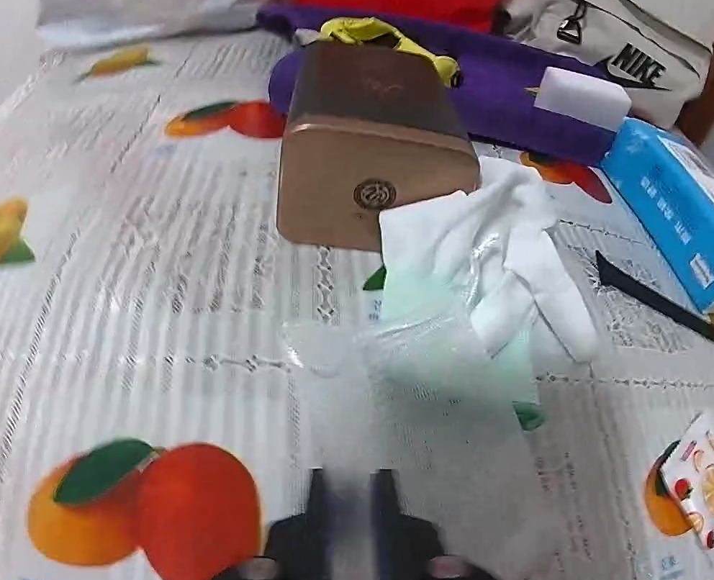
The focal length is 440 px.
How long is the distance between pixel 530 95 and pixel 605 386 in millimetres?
333

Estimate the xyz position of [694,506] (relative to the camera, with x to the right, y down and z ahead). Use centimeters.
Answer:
(16.1, 9.2, 14.4)

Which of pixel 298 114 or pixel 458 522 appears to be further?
pixel 298 114

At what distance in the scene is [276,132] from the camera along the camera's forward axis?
26.3cm

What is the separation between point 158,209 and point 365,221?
4.05 inches

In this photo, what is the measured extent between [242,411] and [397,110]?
136 millimetres

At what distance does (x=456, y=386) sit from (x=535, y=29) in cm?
50.1

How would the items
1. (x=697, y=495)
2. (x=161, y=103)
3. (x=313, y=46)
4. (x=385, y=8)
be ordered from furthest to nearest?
(x=385, y=8)
(x=161, y=103)
(x=313, y=46)
(x=697, y=495)

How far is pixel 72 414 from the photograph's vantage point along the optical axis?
132 millimetres

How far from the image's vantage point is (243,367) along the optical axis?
0.514ft

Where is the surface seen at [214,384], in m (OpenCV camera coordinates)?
(-0.051, 0.033, 0.150)

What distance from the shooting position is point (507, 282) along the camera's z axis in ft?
0.593

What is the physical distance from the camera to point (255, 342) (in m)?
0.164

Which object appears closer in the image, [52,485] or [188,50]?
[52,485]

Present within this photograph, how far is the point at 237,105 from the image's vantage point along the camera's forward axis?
282 millimetres

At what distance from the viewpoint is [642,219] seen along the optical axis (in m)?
0.292

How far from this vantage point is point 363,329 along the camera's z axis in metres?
0.174

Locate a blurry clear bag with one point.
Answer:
(358, 375)
